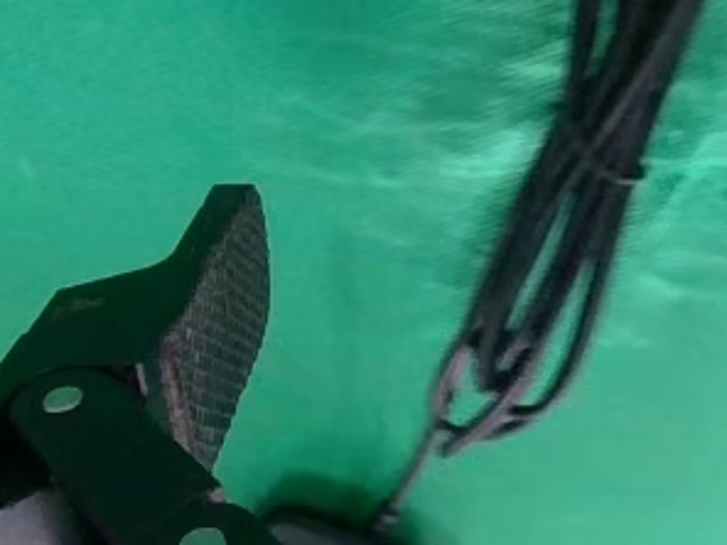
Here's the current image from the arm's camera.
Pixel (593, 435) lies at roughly 0.259 metres from the camera.
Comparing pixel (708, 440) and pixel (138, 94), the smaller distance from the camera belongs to pixel (138, 94).
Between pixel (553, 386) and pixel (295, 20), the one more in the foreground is pixel (295, 20).
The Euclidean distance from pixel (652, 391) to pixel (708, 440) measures 0.022 metres.
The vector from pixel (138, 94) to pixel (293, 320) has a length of 0.060 metres.
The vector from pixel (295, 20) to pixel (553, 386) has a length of 0.101 metres.
